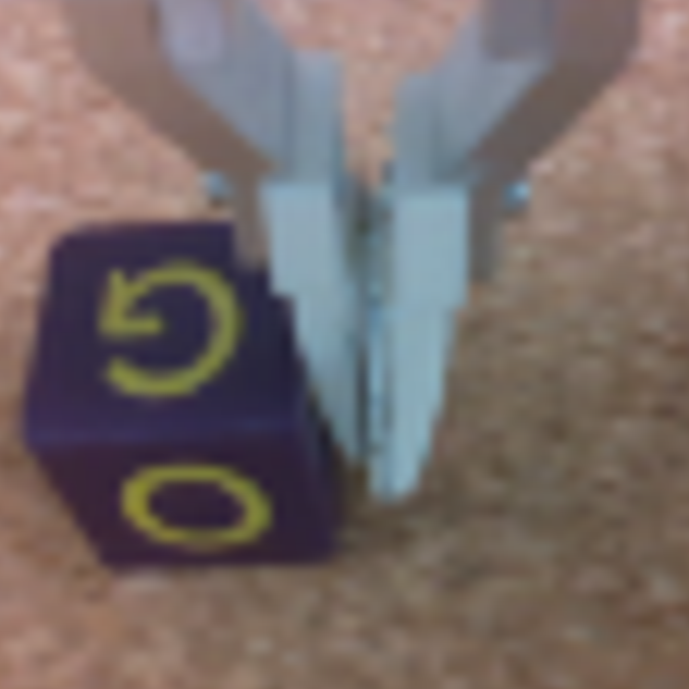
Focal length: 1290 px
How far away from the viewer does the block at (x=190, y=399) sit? 15.2cm
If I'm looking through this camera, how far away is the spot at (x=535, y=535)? 18.6cm
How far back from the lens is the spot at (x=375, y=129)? 23.3cm
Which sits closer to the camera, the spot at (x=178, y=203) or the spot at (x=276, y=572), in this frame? The spot at (x=276, y=572)
